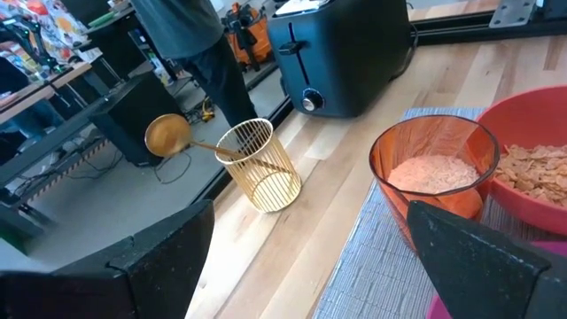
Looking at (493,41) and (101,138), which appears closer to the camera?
(493,41)

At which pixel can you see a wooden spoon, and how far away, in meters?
(168, 134), 0.307 meters

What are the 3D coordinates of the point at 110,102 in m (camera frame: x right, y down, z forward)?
(-1.299, -0.443, 2.107)

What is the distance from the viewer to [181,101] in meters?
3.09

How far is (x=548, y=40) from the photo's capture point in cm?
42.5

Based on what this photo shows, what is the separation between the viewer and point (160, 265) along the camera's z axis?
0.07 metres

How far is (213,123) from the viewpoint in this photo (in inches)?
97.78

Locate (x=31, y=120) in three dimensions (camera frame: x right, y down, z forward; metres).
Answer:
(-2.025, -0.329, 2.261)

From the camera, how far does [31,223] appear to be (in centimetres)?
232.5

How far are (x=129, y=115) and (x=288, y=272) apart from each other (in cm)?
218.7

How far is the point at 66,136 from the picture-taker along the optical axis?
7.401 ft

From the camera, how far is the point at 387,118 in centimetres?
43.4

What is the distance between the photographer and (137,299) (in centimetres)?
6.2

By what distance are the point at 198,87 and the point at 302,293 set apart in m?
3.20

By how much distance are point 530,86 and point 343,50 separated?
250 millimetres

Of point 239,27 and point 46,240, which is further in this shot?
point 239,27

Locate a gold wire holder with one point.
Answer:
[261,164]

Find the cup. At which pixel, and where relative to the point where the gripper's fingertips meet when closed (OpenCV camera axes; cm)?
(435, 173), offset (11.8, -1.0, 13.6)

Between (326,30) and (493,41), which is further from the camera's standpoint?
(493,41)
